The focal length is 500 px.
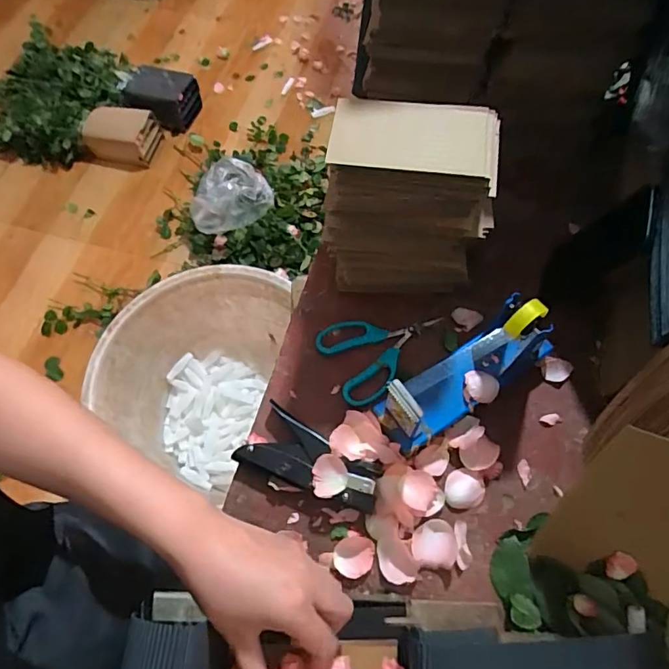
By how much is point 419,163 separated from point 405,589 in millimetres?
404

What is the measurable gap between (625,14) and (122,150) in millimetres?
1694

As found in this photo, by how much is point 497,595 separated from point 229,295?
968 millimetres

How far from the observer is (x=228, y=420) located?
1.36m

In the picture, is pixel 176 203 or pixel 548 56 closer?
pixel 548 56

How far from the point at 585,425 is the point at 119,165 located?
1831mm

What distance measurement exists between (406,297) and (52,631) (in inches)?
18.18

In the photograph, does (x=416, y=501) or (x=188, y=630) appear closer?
(x=188, y=630)

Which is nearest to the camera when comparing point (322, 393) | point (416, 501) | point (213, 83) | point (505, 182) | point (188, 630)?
point (188, 630)

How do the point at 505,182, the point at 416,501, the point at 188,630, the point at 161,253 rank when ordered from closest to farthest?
1. the point at 188,630
2. the point at 416,501
3. the point at 505,182
4. the point at 161,253

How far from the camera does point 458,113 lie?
45.1 centimetres

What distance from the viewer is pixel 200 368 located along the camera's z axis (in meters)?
1.39

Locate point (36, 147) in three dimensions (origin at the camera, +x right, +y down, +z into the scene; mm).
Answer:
(-1093, -687, 1826)

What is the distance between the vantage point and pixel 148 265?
170.4cm

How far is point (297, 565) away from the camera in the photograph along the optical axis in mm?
382

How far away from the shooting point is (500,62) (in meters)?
0.61

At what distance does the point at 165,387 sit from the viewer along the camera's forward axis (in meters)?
1.39

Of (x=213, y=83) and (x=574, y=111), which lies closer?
(x=574, y=111)

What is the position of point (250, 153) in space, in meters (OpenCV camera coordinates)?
(-0.299, -0.646, 1.761)

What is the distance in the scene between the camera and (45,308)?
1.63 metres

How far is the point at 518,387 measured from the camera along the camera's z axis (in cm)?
56.0

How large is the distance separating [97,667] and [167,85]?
1909 mm

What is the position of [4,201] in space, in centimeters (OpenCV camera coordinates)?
(-122.4, -49.5, 185.4)
